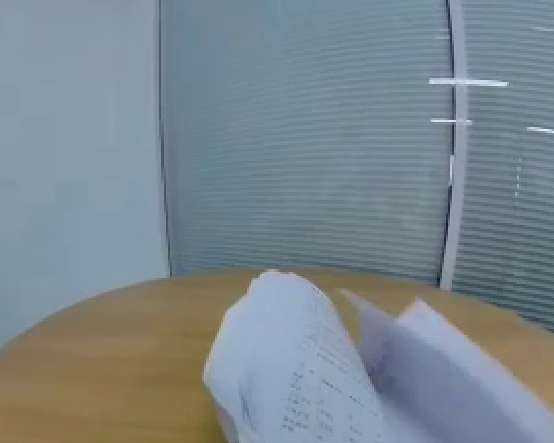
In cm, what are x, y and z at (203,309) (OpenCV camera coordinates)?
(-14.0, 16.3, 55.6)

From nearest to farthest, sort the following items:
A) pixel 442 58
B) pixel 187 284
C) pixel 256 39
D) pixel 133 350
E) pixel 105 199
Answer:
pixel 133 350, pixel 187 284, pixel 442 58, pixel 256 39, pixel 105 199

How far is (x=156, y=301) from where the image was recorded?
1.963 feet

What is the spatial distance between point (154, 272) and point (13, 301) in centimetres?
61.8

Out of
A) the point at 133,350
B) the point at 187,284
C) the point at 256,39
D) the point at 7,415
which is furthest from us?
the point at 256,39

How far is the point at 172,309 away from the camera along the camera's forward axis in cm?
55.4

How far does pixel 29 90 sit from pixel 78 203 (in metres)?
0.491

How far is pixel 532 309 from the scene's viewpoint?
0.730 metres

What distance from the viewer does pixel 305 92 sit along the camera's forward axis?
3.340 ft

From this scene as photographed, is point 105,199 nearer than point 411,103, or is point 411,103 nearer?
point 411,103

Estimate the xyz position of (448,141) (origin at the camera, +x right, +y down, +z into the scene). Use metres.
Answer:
(0.476, -0.240, 0.839)

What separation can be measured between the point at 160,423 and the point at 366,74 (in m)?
1.017

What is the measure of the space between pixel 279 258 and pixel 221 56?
0.790 m

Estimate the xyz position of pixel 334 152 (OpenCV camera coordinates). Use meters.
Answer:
(0.178, -0.220, 0.989)

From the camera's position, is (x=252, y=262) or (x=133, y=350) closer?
(x=133, y=350)

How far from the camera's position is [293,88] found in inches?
40.85

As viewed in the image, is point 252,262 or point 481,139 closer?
point 481,139

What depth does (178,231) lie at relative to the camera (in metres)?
1.302

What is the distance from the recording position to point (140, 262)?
1.345 m

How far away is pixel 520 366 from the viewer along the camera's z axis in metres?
0.355

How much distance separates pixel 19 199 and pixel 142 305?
82.8 cm

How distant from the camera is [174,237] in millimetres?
1315

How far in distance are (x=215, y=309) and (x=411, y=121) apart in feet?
2.474
